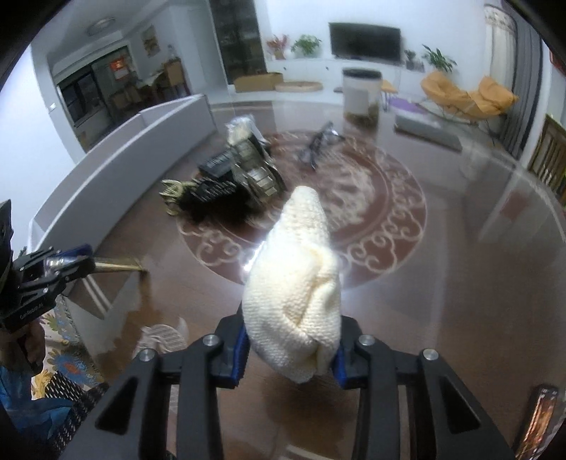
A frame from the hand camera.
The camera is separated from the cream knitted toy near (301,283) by 79 mm.
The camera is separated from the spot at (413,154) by 336 mm.
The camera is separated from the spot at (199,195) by 260 mm.
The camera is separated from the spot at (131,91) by 2239 mm.
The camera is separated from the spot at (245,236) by 252 mm.
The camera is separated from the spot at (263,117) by 492 mm.
